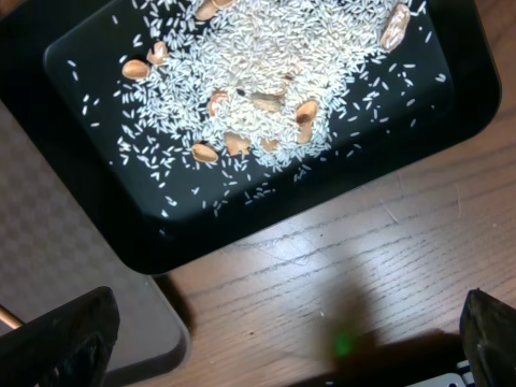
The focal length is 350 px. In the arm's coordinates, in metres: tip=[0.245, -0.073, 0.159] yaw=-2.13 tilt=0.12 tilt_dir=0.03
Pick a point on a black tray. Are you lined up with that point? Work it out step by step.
Black tray: pixel (45, 36)
Where the gripper would land: (302, 165)
Error right in the picture: about -0.173 m
Error up in the picture: about 0.088 m
Picture right, in the arm's axes = (cos(yaw), sin(yaw)) = (cos(-2.13), sin(-2.13)) = (-0.531, -0.848)
Picture up, in the arm's axes = (-sin(yaw), cos(yaw)) = (0.848, -0.531)
Move = error right * picture right + error up * picture up = -0.173 * (-0.531, -0.848) + 0.088 * (0.848, -0.531) = (0.166, 0.100) m
New position = tip + move = (0.245, -0.073) + (0.166, 0.100) = (0.411, 0.027) m
Distance to move = sqrt(0.166^2 + 0.100^2) = 0.194 m
Lined up (within 0.02 m)? 0.194 >= 0.02, so no
